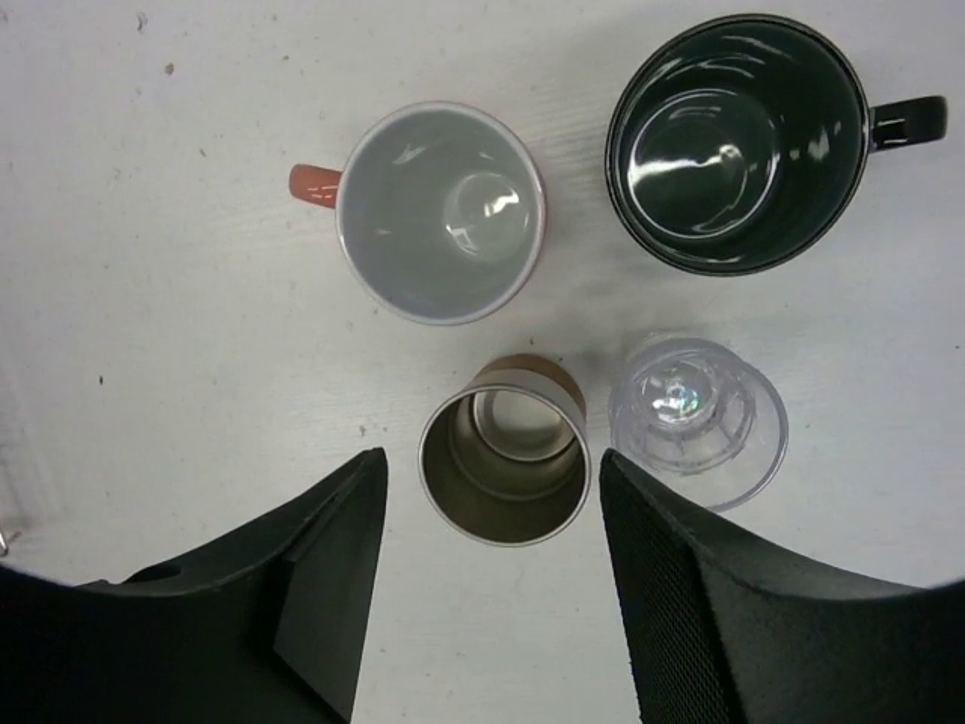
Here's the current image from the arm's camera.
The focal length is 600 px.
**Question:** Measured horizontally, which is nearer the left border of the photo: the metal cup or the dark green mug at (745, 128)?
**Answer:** the metal cup

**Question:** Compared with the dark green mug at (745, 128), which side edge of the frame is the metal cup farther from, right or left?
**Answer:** right

